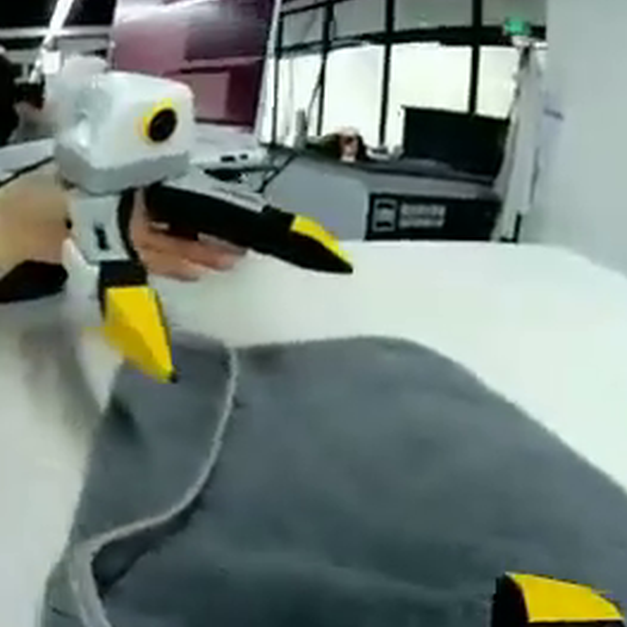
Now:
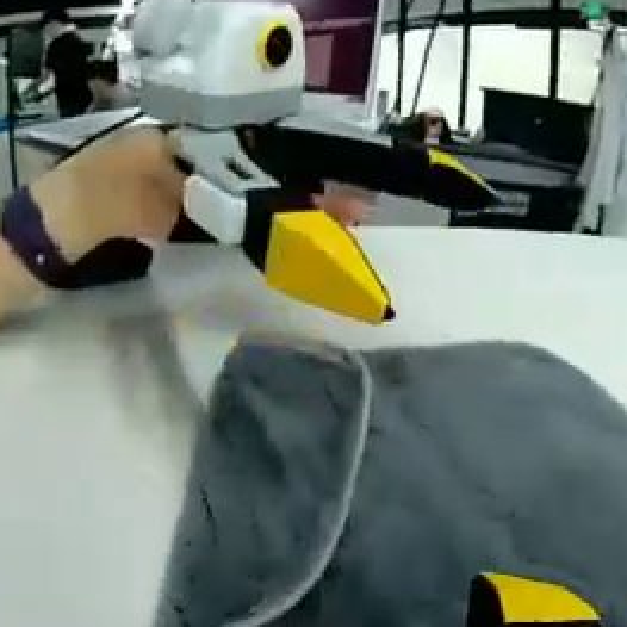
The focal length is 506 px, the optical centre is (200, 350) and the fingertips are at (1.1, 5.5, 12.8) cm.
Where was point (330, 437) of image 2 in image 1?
[200, 417]
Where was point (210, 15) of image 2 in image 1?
[103, 96]
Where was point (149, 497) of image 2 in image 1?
[55, 489]
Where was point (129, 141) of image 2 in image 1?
[43, 185]
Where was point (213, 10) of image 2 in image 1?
[106, 91]
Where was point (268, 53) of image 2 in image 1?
[151, 132]
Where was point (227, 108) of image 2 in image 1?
[113, 177]
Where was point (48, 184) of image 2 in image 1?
out of view
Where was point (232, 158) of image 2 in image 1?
[103, 225]
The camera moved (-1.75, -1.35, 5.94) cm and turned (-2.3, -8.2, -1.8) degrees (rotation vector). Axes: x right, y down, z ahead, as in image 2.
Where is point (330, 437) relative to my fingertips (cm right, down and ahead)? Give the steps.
Same point in image 1: (200, 417)
Lens distortion: small
Corrected for the turn = (200, 417) rotated by (2.3, 8.2, 1.8) degrees = (271, 398)
Parallax in x = 271 - 330 = -59 px
Pixels from centre = 271 - 200 = 71 px
Depth = (focal length * move right - pixels from centre * move ahead) / parallax = (506 * (-1.75) - 71 * 5.94) / (-59) = (-885.5 - 421.74) / (-59) = -1307.24 / (-59) = 22.2 cm
Right of the camera ≈ 5.9 cm
Down from the camera ≈ 4.0 cm
From the fingertips = (right, down, depth) - fingertips = (5.9, 4.0, 22.2) - (1.1, 5.5, 12.8) = (4.8, -1.5, 9.4) cm
Between the fingers? no
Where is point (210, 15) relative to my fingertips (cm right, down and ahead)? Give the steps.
Same point in image 1: (103, 96)
Lens distortion: too large to triangulate
Depth ≈ 18.9 cm
Right of the camera ≈ 0.5 cm
Down from the camera ≈ -14.9 cm
From the fingertips = (right, down, depth) - fingertips = (0.5, -14.9, 18.9) - (1.1, 5.5, 12.8) = (-0.6, -20.4, 6.1) cm
Between the fingers? no
